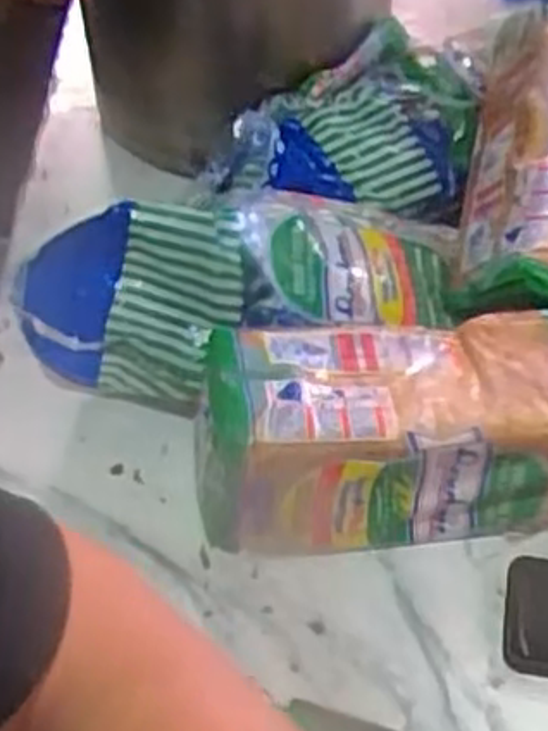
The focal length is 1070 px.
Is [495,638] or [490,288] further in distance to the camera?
[490,288]

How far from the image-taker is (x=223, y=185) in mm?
862

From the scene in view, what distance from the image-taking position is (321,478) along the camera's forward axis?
0.653 metres

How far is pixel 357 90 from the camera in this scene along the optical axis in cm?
89.2

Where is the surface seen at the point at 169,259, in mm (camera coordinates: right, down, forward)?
(-70, -72, 739)

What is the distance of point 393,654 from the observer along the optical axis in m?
0.655

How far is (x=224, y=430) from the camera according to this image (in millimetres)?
651

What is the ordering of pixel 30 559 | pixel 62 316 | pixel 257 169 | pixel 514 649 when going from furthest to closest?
1. pixel 257 169
2. pixel 62 316
3. pixel 514 649
4. pixel 30 559

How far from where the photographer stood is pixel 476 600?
2.226 feet

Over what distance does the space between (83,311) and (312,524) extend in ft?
0.723

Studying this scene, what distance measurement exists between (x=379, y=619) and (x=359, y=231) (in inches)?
11.28

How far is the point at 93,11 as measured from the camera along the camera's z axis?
3.129 feet

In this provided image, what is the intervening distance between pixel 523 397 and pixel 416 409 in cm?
7.3

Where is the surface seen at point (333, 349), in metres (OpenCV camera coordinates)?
(0.039, -0.010, 0.692)

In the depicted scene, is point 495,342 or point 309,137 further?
point 309,137

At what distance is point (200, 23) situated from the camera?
0.885 meters

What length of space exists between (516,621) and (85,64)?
75.2 centimetres

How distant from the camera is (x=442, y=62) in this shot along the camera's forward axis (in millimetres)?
880

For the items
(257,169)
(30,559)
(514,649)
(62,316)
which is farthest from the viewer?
(257,169)

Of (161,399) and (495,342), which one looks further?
(161,399)

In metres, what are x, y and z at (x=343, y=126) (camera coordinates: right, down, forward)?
(0.057, -0.195, 0.879)

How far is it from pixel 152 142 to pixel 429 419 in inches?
18.99
